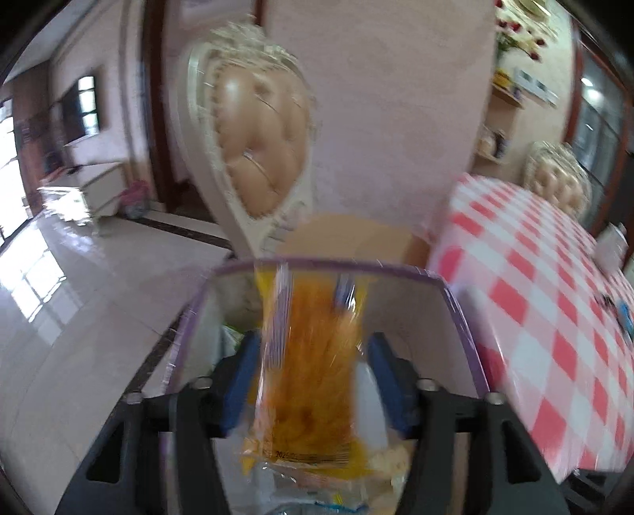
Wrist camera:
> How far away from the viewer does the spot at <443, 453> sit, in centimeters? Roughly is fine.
5 cm
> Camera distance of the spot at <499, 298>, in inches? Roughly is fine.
8 in
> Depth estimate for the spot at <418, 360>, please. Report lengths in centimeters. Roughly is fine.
27 cm
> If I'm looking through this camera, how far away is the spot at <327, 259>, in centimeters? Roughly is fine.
23 cm
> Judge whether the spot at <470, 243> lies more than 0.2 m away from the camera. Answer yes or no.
yes
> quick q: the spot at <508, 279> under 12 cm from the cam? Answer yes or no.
no
